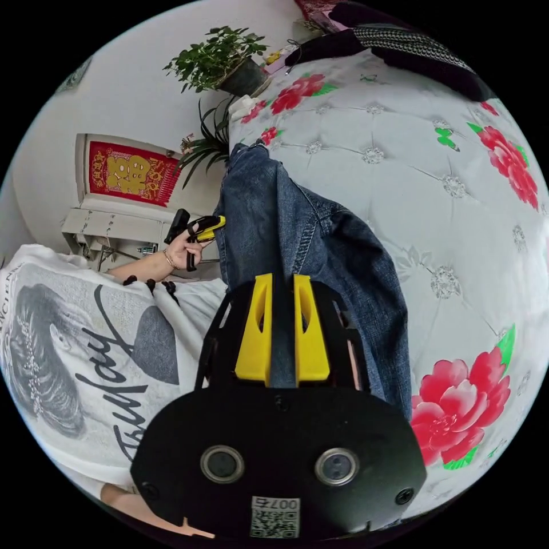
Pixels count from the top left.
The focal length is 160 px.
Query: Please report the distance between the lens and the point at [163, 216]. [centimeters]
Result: About 146.3 centimeters.
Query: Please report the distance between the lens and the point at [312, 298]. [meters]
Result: Depth: 0.095 meters.
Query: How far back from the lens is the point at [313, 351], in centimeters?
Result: Maybe 6.7 centimeters.
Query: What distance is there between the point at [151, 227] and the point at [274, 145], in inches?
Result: Around 72.7 inches, point to point.
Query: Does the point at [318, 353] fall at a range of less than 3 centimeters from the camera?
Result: No
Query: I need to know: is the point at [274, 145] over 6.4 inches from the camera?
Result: Yes
